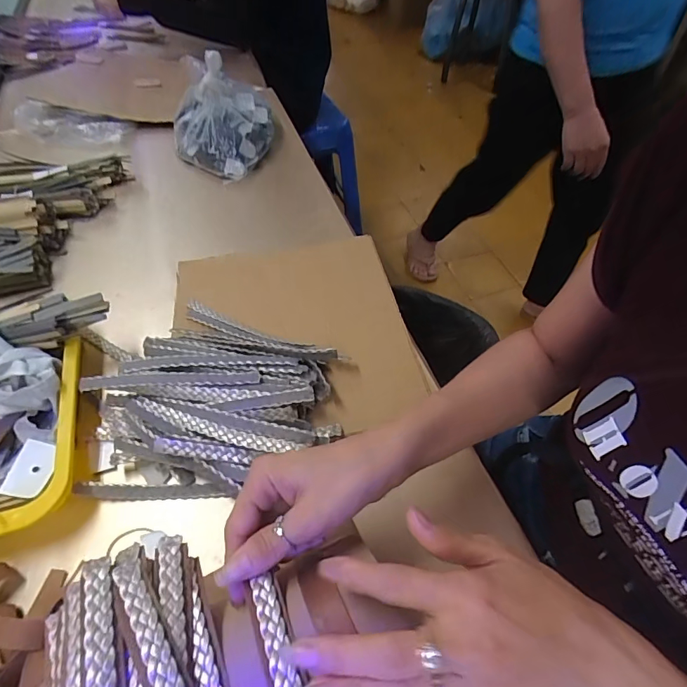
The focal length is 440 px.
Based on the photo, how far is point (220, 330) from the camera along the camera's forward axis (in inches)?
19.30

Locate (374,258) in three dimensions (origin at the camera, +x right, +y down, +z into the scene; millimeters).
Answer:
(44, -121, 622)

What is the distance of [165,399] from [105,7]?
3.721 feet

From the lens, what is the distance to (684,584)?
240mm

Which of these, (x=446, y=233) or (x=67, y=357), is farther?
(x=446, y=233)

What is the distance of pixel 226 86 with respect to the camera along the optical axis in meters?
0.70

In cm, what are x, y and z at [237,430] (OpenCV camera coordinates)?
(-9.6, 7.9, 39.8)

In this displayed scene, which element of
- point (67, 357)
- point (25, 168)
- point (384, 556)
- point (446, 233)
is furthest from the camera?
point (446, 233)

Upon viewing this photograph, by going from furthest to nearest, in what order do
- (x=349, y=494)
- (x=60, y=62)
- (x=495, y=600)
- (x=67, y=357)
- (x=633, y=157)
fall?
(x=60, y=62)
(x=633, y=157)
(x=67, y=357)
(x=349, y=494)
(x=495, y=600)

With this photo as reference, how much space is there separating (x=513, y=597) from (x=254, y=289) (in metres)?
0.49

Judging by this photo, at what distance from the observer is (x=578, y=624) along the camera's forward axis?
0.22 metres

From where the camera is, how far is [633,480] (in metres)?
0.25

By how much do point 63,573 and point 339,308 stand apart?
45.4 centimetres

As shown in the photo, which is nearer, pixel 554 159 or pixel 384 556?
pixel 384 556

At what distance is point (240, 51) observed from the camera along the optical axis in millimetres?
962

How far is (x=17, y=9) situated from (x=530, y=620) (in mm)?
1636

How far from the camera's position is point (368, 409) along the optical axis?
43.3 cm

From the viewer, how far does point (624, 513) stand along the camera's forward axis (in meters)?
0.27

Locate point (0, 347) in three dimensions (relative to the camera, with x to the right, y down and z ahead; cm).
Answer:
(-32.5, 0.4, 41.5)

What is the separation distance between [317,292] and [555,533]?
1.373 feet

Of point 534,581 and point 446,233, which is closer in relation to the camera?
point 534,581

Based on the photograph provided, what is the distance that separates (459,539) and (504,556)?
24mm

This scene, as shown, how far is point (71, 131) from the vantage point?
0.77m
